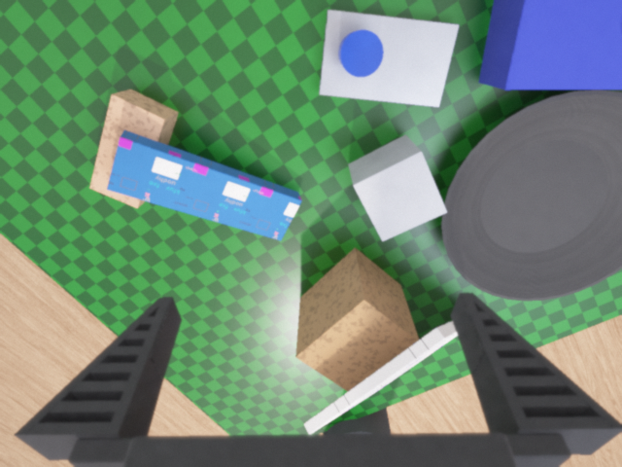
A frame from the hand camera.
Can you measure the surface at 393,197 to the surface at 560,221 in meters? 0.172 m
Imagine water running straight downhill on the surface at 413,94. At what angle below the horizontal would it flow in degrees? 0°
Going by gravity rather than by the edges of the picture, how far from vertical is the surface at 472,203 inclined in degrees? 66°
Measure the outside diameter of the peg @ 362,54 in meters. 0.028 m
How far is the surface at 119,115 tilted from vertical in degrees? 90°
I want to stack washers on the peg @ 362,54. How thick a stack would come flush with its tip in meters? 0.031 m
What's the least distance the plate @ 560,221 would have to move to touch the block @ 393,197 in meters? 0.007 m
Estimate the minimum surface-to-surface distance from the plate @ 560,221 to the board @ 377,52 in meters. 0.040 m
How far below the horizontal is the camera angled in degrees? 63°
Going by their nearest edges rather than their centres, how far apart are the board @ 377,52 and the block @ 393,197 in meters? 0.025 m
